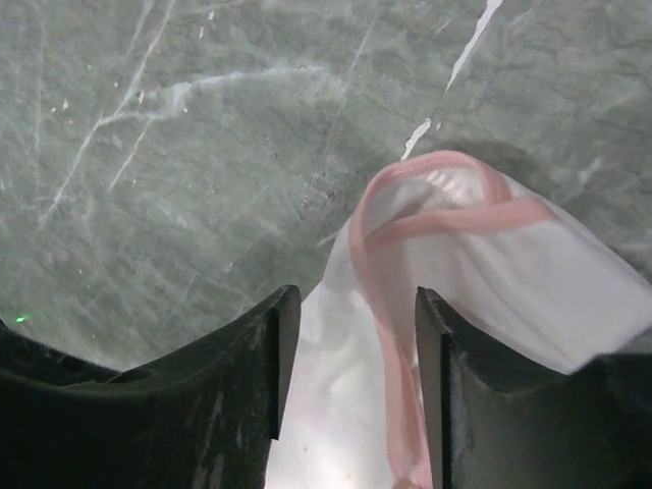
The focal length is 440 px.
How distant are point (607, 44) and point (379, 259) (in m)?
0.10

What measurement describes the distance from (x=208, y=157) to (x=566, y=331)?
169 millimetres

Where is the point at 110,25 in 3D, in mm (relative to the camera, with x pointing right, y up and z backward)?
(-107, 109, -231)

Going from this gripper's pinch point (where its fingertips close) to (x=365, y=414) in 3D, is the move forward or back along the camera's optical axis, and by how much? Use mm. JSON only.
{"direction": "forward", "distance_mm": 32}

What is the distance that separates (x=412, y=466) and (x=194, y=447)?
0.417 ft

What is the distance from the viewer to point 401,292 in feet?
0.54

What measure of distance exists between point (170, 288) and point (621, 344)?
0.21 metres

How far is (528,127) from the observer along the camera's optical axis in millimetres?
133

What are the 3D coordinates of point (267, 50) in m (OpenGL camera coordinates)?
(-0.023, 0.079, -0.182)

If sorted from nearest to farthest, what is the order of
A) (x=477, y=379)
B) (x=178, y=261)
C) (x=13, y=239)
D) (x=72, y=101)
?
(x=477, y=379) → (x=178, y=261) → (x=72, y=101) → (x=13, y=239)

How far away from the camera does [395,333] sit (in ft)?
0.55

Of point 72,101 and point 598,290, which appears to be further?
point 72,101

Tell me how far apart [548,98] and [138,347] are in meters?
0.26

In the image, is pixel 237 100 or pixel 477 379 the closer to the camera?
pixel 477 379

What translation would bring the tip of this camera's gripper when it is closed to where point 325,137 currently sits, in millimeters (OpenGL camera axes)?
(-11, 60, -26)

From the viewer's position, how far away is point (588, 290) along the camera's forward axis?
13.0 centimetres

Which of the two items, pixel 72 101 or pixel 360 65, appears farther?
pixel 72 101

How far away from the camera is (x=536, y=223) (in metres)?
0.13

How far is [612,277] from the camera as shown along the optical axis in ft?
0.41

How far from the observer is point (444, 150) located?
5.88 inches

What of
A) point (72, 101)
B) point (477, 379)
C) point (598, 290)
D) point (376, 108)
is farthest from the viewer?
point (72, 101)

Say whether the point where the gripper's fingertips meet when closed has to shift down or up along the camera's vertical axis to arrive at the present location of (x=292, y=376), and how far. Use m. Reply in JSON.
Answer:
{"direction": "down", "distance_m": 0.041}

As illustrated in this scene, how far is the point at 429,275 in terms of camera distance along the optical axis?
15.7 cm

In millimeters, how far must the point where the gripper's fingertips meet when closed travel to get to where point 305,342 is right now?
52

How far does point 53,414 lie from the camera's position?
4.5 cm

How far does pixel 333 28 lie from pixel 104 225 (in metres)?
0.18

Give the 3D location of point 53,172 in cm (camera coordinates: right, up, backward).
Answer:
(-16.7, 4.4, -29.0)
